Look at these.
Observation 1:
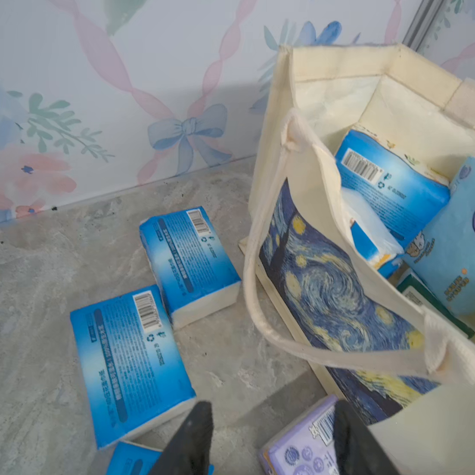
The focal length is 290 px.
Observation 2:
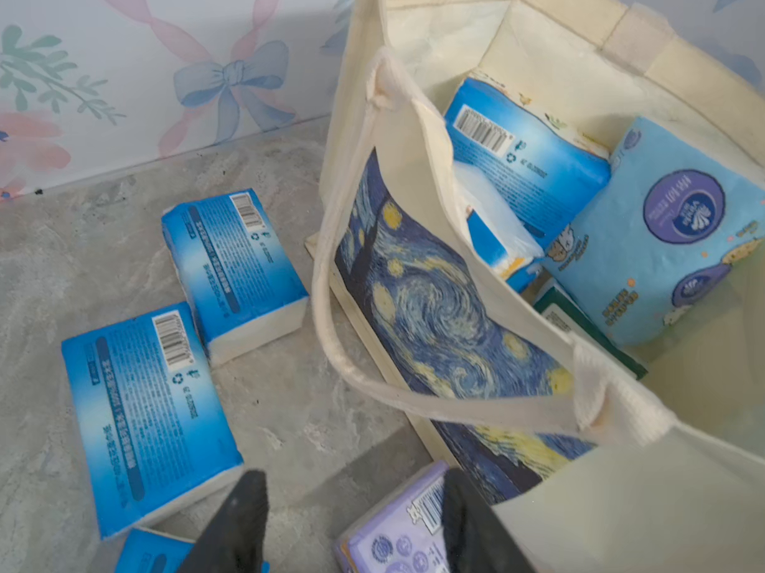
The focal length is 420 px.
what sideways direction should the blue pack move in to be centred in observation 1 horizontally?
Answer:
right
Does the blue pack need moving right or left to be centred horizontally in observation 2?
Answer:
right
